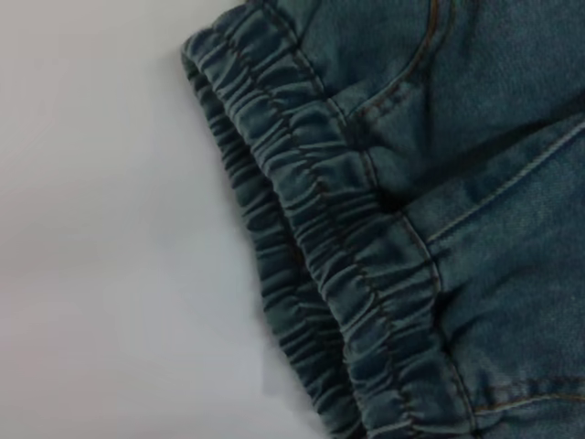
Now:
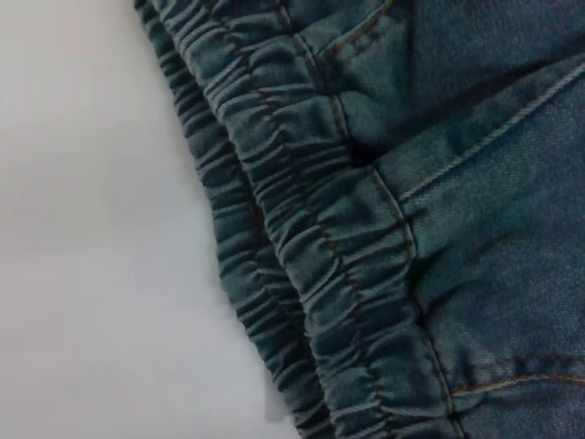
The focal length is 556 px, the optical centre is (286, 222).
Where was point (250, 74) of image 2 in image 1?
[291, 134]
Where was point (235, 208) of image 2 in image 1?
[277, 249]
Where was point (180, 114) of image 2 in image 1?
[227, 168]
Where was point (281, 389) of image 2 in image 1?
[319, 412]
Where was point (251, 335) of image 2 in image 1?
[293, 362]
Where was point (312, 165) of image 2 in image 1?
[346, 211]
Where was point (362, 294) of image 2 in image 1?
[394, 324]
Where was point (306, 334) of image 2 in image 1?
[344, 361]
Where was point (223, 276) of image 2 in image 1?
[267, 310]
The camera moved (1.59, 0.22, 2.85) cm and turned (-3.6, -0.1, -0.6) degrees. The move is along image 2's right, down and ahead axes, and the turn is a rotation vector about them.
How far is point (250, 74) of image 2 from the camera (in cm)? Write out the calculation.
Match in image 1: (291, 134)
Lens distortion: small
Without the rotation = (291, 134) rotated by (3.6, 0.1, 0.6) degrees = (293, 98)
Shift in x = 293 − 250 = 43 px
Pixels from centre = 293 − 286 = 7 px
Depth = (focal length × move right − pixels from centre × move ahead) ÷ shift = (556 × 1.59 − 7 × 2.85) ÷ 43 = (884.04 − 19.95) ÷ 43 = 864.09 ÷ 43 = 20.1 cm
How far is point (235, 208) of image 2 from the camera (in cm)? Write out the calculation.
Match in image 1: (277, 249)
Lens distortion: small
Without the rotation = (277, 249) rotated by (3.6, 0.1, 0.6) degrees = (278, 214)
Shift in x = 278 − 235 = 43 px
Pixels from centre = 278 − 286 = -8 px
Depth = (focal length × move right − pixels from centre × move ahead) ÷ shift = (556 × 1.59 − (-8) × 2.85) ÷ 43 = (884.04 − (-22.8)) ÷ 43 = 906.84 ÷ 43 = 21.1 cm
